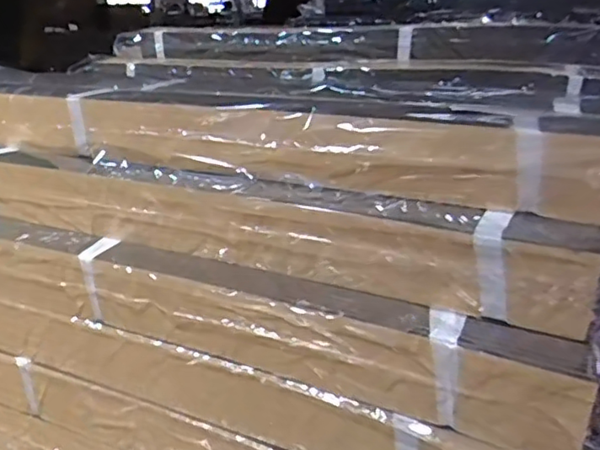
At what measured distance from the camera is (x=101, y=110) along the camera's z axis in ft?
2.004

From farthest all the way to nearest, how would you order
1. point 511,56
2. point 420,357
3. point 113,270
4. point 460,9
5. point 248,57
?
point 460,9 → point 248,57 → point 511,56 → point 113,270 → point 420,357

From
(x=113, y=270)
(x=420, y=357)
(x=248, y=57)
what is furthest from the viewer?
(x=248, y=57)

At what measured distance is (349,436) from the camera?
503 mm

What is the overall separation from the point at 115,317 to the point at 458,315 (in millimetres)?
302

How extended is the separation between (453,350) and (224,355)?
7.44 inches

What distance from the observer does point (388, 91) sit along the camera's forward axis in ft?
3.519

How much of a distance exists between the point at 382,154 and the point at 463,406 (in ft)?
0.660

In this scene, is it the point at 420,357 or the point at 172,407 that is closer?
the point at 420,357

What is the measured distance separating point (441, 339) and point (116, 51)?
1.096 meters

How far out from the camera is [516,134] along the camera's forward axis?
489mm

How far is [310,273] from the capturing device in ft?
1.740

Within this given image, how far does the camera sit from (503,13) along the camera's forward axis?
6.672 feet

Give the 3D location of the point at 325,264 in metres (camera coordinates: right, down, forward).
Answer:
(0.020, 0.033, 0.519)

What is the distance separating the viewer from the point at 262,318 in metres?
0.498

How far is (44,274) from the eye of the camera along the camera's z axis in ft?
1.857

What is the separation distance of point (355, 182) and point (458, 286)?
0.132m

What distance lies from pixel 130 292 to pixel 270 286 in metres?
0.131

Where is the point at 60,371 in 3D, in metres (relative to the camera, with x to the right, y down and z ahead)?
(-0.251, 0.154, 0.598)

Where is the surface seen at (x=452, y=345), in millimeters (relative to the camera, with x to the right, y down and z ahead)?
(104, 84, 452)

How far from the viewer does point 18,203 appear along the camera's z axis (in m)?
0.624

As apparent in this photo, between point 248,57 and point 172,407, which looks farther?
point 248,57

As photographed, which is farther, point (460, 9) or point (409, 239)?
point (460, 9)
